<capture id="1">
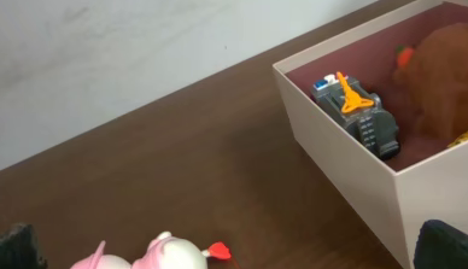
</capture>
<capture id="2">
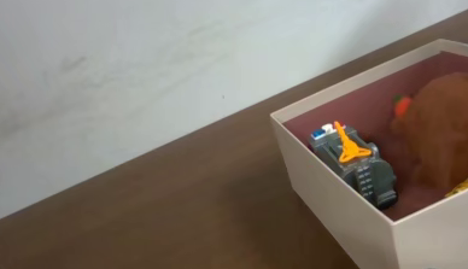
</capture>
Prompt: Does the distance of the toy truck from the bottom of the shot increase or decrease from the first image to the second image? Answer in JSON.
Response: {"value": "decrease"}

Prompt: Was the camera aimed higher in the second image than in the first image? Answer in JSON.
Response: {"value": "yes"}

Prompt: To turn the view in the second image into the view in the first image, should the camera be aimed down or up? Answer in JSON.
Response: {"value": "down"}

